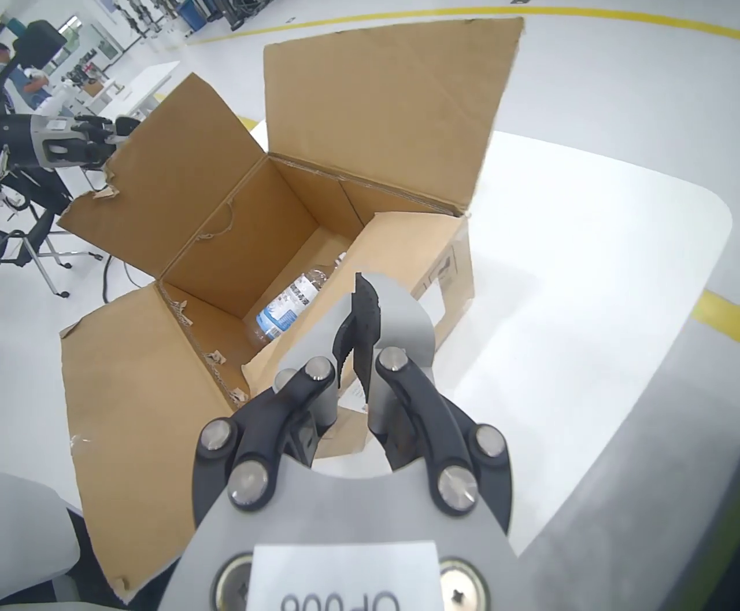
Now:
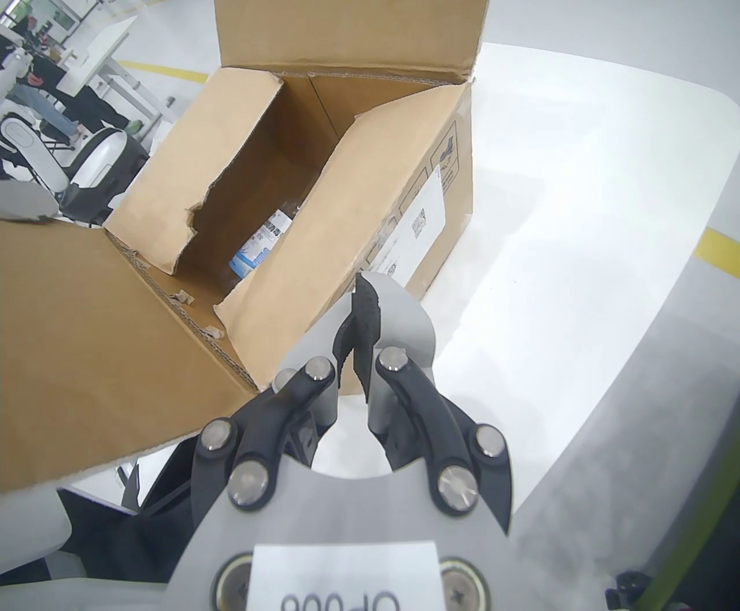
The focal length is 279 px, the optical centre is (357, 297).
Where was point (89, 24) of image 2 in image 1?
[131, 56]
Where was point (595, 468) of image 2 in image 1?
[594, 529]
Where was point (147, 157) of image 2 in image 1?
hidden
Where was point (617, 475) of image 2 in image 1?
[615, 537]
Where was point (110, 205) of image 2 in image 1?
hidden
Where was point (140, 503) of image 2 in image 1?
hidden
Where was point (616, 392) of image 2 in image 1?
[616, 450]
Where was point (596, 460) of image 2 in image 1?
[595, 520]
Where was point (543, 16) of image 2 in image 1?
[551, 83]
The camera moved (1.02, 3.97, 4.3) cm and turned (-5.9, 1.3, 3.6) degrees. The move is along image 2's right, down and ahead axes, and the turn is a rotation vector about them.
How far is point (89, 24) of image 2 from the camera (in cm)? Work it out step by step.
Match in image 1: (131, 56)
Lens distortion: too large to triangulate
Depth ~ 382.4 cm
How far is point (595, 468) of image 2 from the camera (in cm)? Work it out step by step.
Match in image 1: (594, 529)
Lens distortion: too large to triangulate
Depth ~ 63.9 cm
